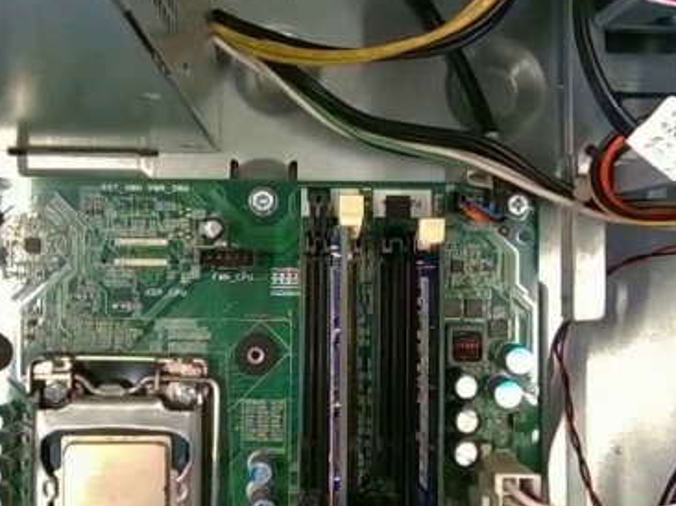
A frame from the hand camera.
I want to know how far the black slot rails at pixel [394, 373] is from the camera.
20 cm

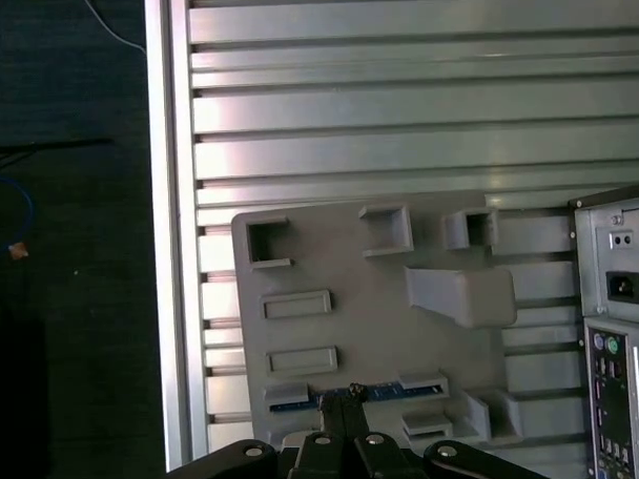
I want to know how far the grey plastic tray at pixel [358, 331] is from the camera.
35 cm

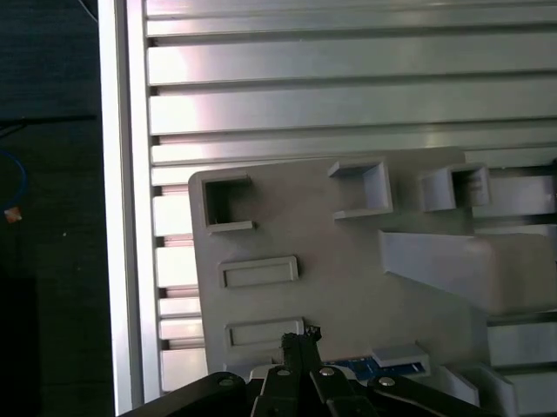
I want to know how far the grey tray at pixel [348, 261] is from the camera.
26 cm

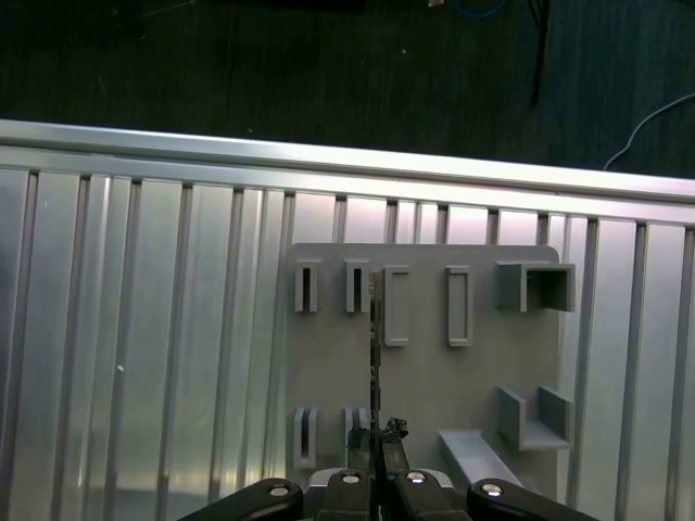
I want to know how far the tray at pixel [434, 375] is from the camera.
32 cm

